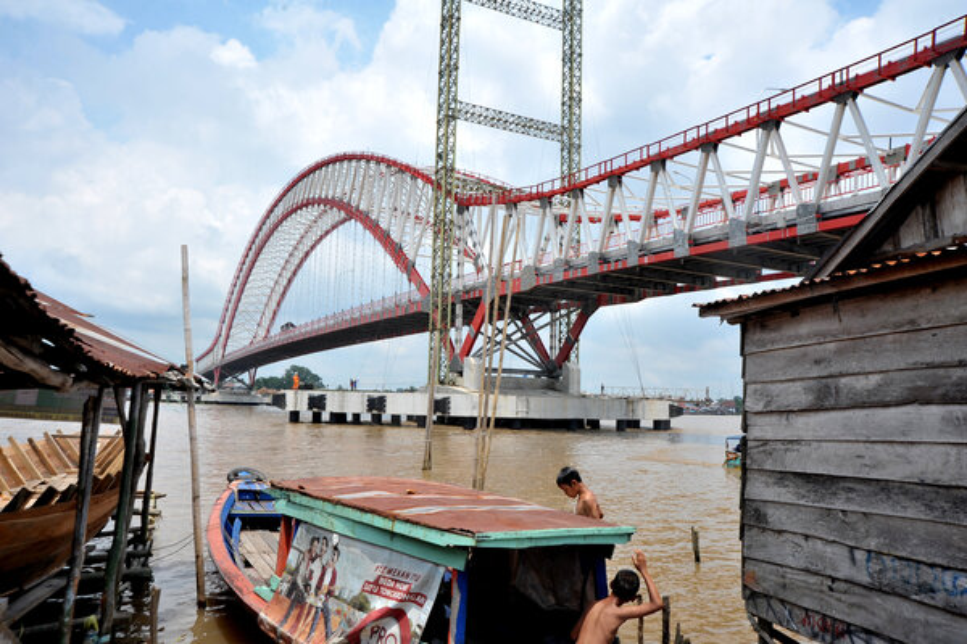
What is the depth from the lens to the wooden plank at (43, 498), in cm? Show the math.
Edges: (53, 486), (34, 508)
True size across the line of sight ≈ 25.2 cm
Size in pixels = √((53 − 34)² + (508 − 486)²) = 29 px
Focal length ≈ 660 px
Depth = focal length × true size / size in pixels = 660 × 25.2 / 29 = 573.5 cm
